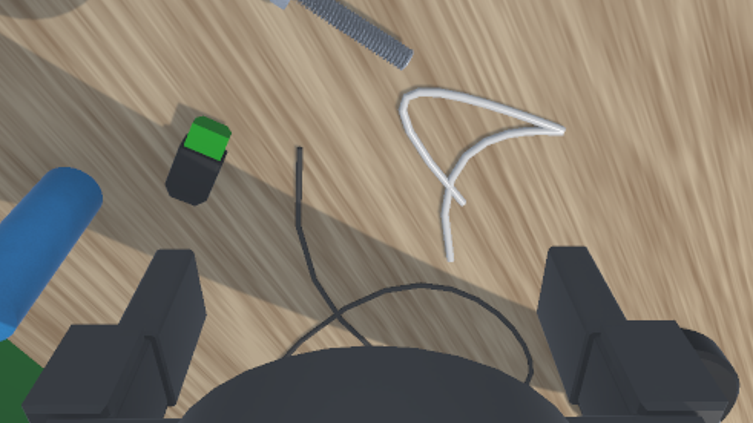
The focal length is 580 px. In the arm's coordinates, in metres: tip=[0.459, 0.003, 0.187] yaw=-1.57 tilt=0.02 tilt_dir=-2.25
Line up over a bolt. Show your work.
Bolt: at (338, 14)
Spot straight below the gripper: (364, 85)
Error right in the image ≈ -0.010 m
Error up in the image ≈ 0.035 m
Image right, in the arm's axes = (cos(yaw), sin(yaw)) = (cos(-1.57), sin(-1.57)) = (0.001, -1.000)
Image up, in the arm's axes = (-sin(yaw), cos(yaw)) = (1.000, 0.001)
Move = error right × image right + error up × image up = -0.010 × (0.001, -1.000) + 0.035 × (1.000, 0.001) = (0.035, 0.010) m
Goal = tip + move = (0.459, 0.003) + (0.035, 0.010) = (0.494, 0.013) m
Length of the move = √(0.035² + 0.010²) = 0.036 m
Already lined up (within 0.02 m)? 0.036 ≥ 0.02, so no
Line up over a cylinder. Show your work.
Cylinder: at (17, 258)
Spot straight below the gripper: (364, 85)
Error right in the image ≈ -0.135 m
Error up in the image ≈ -0.041 m
Image right, in the arm's axes = (cos(yaw), sin(yaw)) = (cos(-1.57), sin(-1.57)) = (0.001, -1.000)
Image up, in the arm's axes = (-sin(yaw), cos(yaw)) = (1.000, 0.001)
Move = error right × image right + error up × image up = -0.135 × (0.001, -1.000) + (-0.041) × (1.000, 0.001) = (-0.041, 0.135) m
Goal = tip + move = (0.459, 0.003) + (-0.041, 0.135) = (0.418, 0.138) m
Length of the move = √((-0.041)² + 0.135²) = 0.141 m
Already lined up (within 0.02 m)? 0.141 ≥ 0.02, so no
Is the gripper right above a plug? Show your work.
Plug: at (198, 161)
Spot straight below the gripper: (364, 85)
Error right in the image ≈ -0.074 m
Error up in the image ≈ -0.028 m
Image right, in the arm's axes = (cos(yaw), sin(yaw)) = (cos(-1.57), sin(-1.57)) = (0.001, -1.000)
Image up, in the arm's axes = (-sin(yaw), cos(yaw)) = (1.000, 0.001)
Move = error right × image right + error up × image up = -0.074 × (0.001, -1.000) + (-0.028) × (1.000, 0.001) = (-0.028, 0.074) m
Goal = tip + move = (0.459, 0.003) + (-0.028, 0.074) = (0.431, 0.077) m
Length of the move = √((-0.028)² + 0.074²) = 0.079 m
Lined up (within 0.02 m)? 0.079 ≥ 0.02, so no
